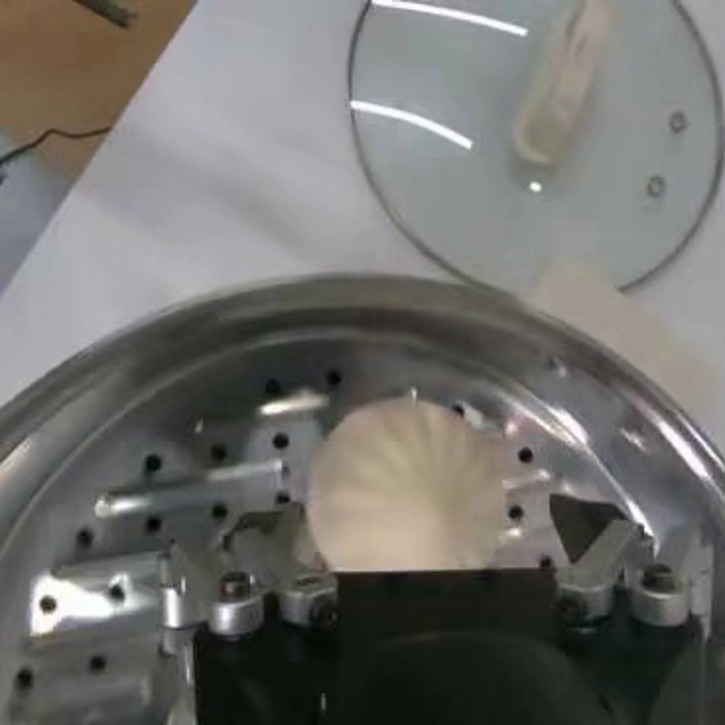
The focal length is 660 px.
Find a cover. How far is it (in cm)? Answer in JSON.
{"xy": [534, 127], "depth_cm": 41.7}
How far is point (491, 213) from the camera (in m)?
0.449
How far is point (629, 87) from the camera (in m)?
0.472
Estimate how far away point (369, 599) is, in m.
0.153
